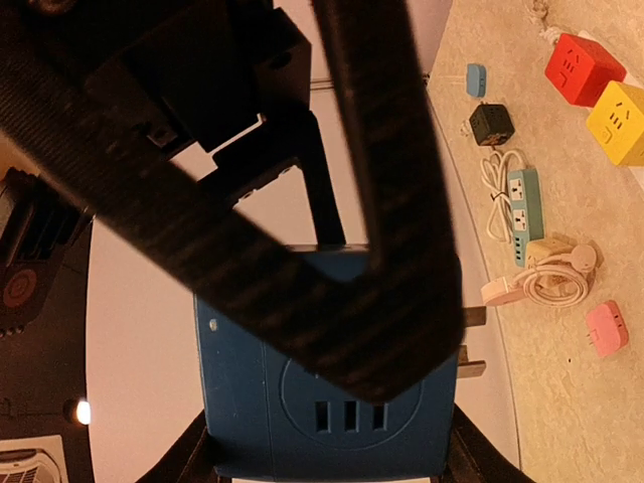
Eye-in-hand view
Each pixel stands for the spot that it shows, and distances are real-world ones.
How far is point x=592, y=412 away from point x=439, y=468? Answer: Roughly 51.1 centimetres.
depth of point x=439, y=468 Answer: Roughly 7.2 centimetres.
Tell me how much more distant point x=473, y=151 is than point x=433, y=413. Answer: Roughly 62.2 centimetres.
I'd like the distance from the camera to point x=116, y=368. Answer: Roughly 67.7 centimetres.
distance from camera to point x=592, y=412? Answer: Roughly 37.3 centimetres.
